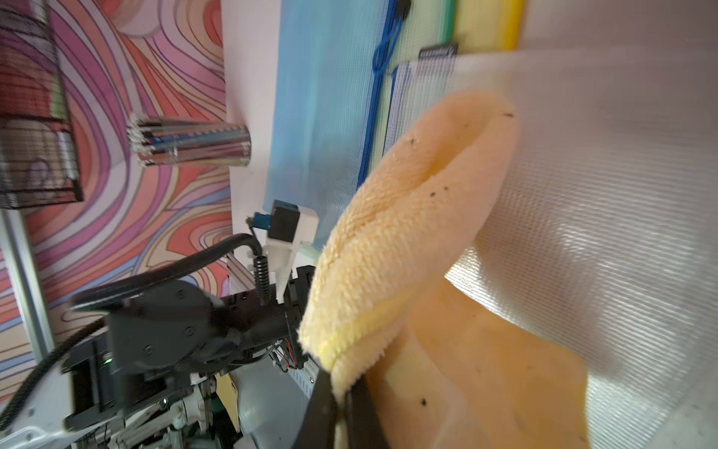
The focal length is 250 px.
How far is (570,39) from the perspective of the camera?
0.165 meters

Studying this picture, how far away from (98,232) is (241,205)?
0.291 metres

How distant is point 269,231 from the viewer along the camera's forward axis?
253mm

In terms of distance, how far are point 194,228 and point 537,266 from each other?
712mm

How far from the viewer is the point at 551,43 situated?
0.172 metres

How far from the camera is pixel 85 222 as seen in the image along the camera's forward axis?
52.1 centimetres

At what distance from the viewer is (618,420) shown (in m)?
0.167

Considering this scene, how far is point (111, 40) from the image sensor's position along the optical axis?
1.535ft

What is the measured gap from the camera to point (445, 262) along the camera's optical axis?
0.087 m

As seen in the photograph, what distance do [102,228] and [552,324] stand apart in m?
0.771

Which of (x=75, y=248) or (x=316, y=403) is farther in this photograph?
(x=75, y=248)

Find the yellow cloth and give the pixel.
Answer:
[408,241]

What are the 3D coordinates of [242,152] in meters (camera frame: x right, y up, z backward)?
(-0.219, 0.138, -0.515)

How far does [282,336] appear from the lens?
0.911ft

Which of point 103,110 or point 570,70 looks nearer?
point 570,70

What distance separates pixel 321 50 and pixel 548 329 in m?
0.377

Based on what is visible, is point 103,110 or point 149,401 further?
point 103,110

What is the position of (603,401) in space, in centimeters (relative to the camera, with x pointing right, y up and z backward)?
(17.4, -11.3, -17.2)
